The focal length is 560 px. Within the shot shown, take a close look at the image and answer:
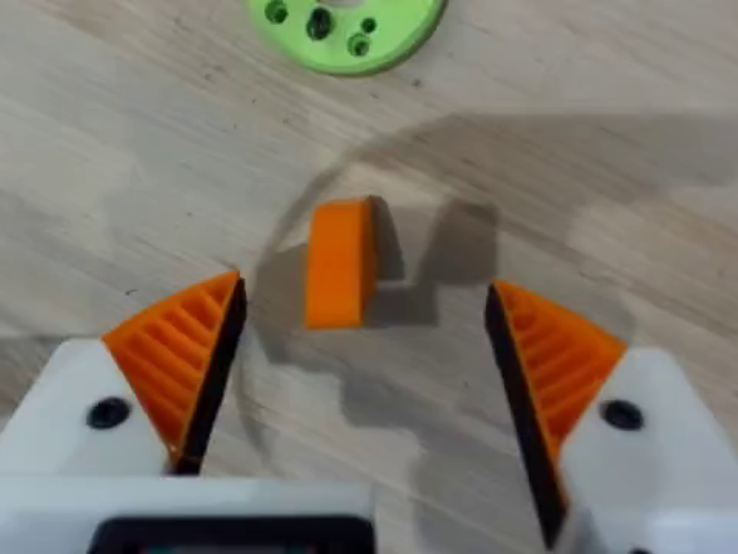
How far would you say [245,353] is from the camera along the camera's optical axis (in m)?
0.292

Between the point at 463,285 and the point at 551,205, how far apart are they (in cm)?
5.5

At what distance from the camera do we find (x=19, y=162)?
11.05 inches

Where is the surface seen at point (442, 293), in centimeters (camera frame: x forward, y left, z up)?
(27.6, -3.5, -0.8)

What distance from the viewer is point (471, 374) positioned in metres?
0.283

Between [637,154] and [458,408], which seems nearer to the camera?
[637,154]

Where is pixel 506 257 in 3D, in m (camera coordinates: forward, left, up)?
(0.270, -0.065, 0.009)

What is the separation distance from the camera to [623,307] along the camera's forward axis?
270 millimetres

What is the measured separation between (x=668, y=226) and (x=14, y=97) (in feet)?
1.053

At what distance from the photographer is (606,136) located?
255 mm

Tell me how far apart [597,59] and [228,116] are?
170 millimetres

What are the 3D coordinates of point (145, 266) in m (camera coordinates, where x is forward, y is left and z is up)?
(0.287, 0.115, 0.005)

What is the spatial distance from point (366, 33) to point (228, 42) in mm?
68

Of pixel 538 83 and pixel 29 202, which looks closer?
pixel 538 83

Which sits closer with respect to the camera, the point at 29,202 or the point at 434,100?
the point at 434,100

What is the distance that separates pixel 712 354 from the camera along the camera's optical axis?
271 millimetres

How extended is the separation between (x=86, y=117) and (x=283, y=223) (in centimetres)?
11.1

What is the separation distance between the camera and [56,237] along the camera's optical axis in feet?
0.943

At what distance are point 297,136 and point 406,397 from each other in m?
0.141

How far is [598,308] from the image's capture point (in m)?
0.272

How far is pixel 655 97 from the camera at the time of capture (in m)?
0.250
